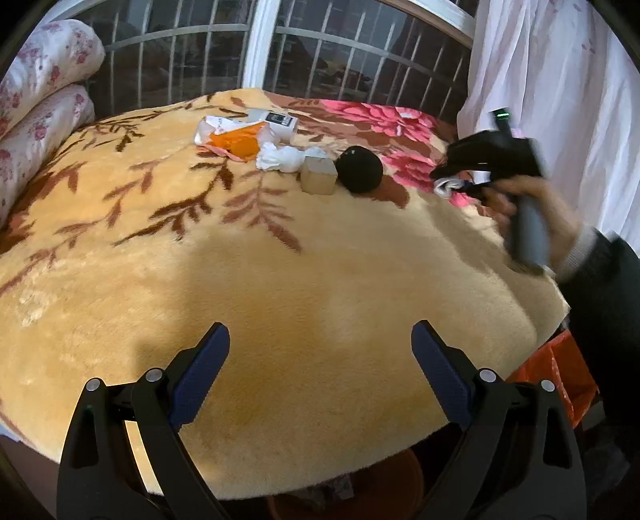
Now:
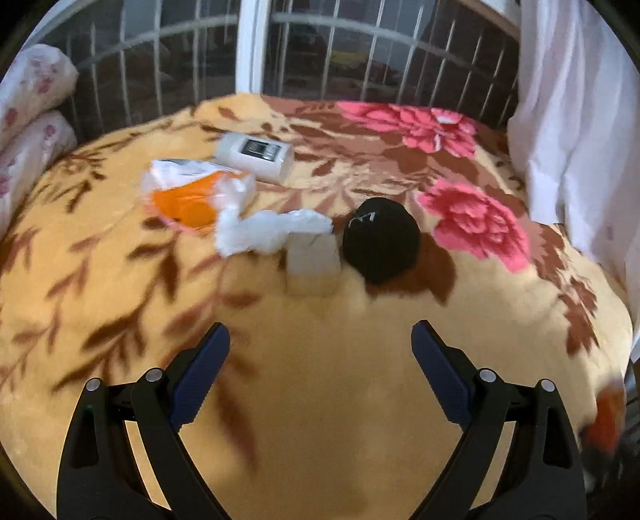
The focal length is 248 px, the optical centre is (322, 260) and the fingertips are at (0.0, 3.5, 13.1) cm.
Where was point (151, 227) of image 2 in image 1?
[203, 156]
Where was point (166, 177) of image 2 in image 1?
[220, 125]
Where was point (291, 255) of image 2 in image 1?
[309, 164]
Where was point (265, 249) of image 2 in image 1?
[289, 167]
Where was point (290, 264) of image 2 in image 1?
[308, 169]
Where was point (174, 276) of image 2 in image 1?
[229, 178]
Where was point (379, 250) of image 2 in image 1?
[358, 171]
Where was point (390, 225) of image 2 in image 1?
[364, 158]
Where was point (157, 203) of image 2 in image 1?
[212, 141]
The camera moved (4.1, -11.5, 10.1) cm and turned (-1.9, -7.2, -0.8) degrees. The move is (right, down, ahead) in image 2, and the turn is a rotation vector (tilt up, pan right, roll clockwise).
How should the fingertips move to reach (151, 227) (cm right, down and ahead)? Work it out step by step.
Same point in image 1: (203, 156)
Lens distortion: too large to triangulate
Estimated depth ≈ 18.4 cm
Right of the camera ≈ -15.5 cm
Down from the camera ≈ -3.0 cm
From the fingertips = (right, down, depth) - fingertips = (-15.5, -3.0, 18.4) - (0.0, 3.5, 13.1) = (-15.5, -6.5, 5.3) cm
If I closed now, would that point be between the fingertips? no
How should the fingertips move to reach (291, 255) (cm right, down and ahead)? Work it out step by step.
Same point in image 1: (309, 164)
Lens distortion: too large to triangulate
Estimated depth ≈ 16.4 cm
Right of the camera = (x - centre x) × depth / focal length = (291 - 322) × 16.4 / 248 = -2.0 cm
Down from the camera = (y - centre y) × depth / focal length = (255 - 260) × 16.4 / 248 = -0.3 cm
From the fingertips = (right, down, depth) - fingertips = (-2.0, -0.3, 16.4) - (0.0, 3.5, 13.1) = (-2.0, -3.8, 3.3) cm
If I closed now, would that point be between the fingertips? no
